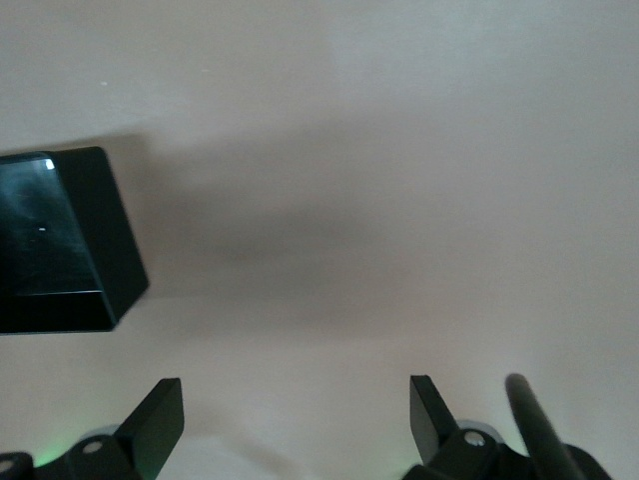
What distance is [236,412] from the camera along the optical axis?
26.83 inches

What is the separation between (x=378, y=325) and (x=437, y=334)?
85 mm

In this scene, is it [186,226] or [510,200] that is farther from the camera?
[186,226]

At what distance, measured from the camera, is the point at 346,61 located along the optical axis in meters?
0.437

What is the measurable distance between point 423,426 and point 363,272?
1.338ft

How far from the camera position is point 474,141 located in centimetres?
44.7

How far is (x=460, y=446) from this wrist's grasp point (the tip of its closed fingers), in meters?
0.079

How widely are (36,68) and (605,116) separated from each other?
27.16 inches

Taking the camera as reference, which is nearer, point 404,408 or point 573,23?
point 573,23

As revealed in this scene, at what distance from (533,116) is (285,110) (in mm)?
284

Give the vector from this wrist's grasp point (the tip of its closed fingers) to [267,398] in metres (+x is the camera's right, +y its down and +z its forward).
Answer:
(-0.083, 0.207, 0.493)

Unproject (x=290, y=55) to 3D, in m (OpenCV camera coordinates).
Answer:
(-0.037, -0.214, 0.444)

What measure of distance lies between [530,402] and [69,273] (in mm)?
659

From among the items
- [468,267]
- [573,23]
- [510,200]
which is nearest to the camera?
[573,23]

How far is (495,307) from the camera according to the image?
52.4 centimetres

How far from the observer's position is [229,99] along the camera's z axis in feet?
1.556

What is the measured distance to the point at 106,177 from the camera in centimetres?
51.5

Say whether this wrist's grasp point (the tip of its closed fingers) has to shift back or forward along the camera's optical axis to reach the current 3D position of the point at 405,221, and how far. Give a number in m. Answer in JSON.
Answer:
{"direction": "forward", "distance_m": 0.334}

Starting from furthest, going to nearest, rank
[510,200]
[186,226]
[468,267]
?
1. [186,226]
2. [468,267]
3. [510,200]

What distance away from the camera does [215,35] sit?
0.449m

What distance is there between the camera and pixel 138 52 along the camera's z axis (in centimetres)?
47.0

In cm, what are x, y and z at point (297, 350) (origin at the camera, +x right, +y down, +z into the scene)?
(-3.9, 17.1, 60.6)

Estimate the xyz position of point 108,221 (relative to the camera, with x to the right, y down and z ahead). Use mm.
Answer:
(-284, -27, 510)

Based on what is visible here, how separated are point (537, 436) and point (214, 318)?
55.2 cm

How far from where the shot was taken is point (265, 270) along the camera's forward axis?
22.04 inches

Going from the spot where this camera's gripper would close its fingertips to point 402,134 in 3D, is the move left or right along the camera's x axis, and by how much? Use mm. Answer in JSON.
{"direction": "right", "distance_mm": 107}

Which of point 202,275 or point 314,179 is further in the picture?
point 202,275
